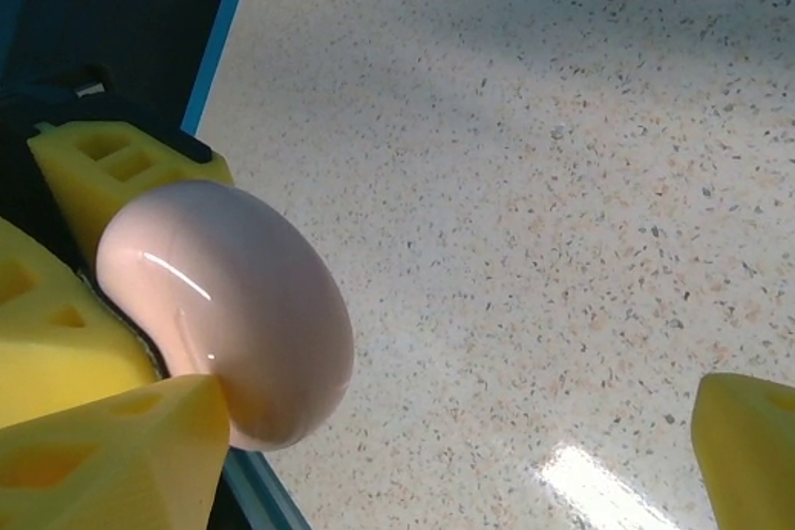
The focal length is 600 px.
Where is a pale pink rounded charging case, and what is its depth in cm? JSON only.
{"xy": [204, 265], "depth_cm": 8.8}
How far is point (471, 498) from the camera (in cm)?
29.1
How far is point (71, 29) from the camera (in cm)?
60.7
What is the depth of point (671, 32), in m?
0.265
